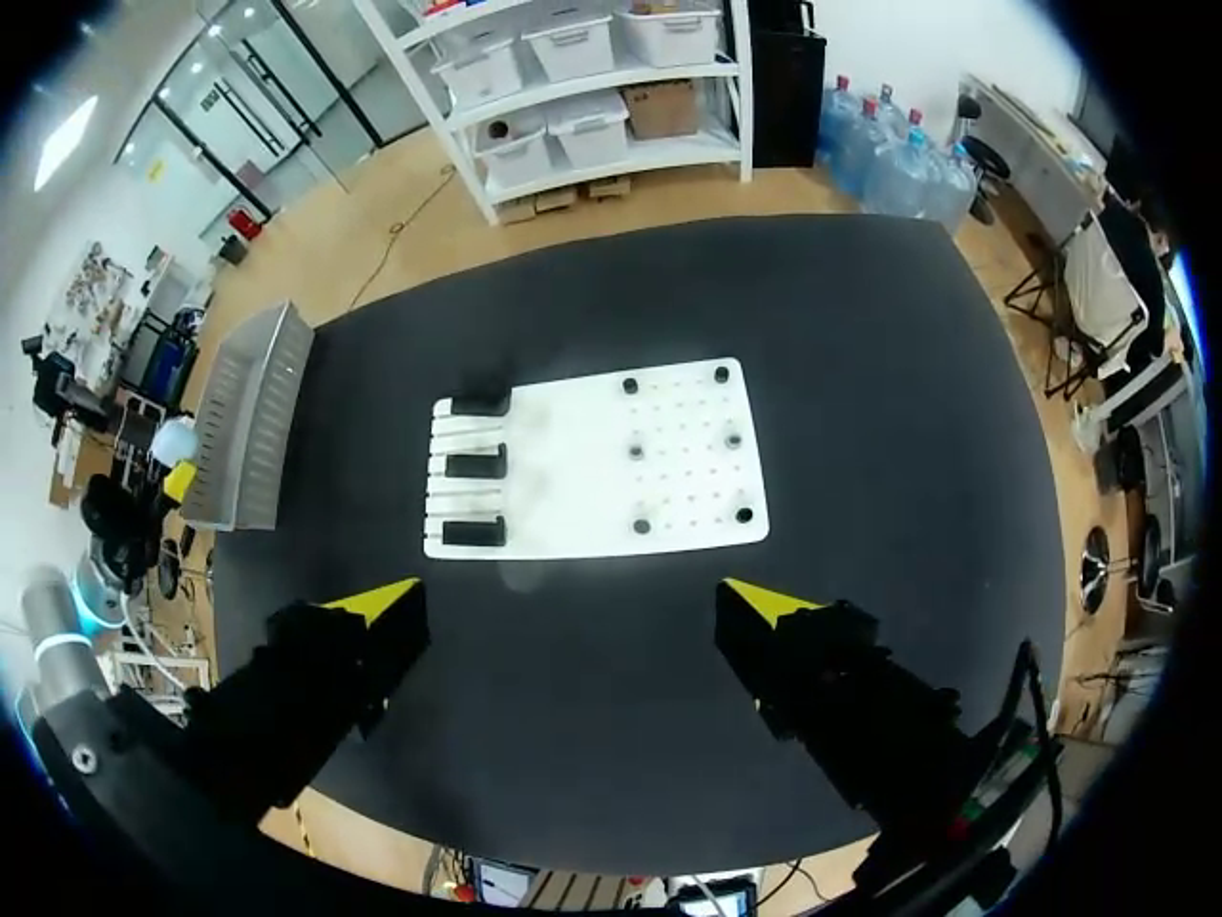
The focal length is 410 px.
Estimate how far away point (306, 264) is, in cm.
198.7
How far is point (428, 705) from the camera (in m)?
0.302
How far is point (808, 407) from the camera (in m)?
0.310
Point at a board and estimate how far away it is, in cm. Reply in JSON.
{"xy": [650, 469], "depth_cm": 32.3}
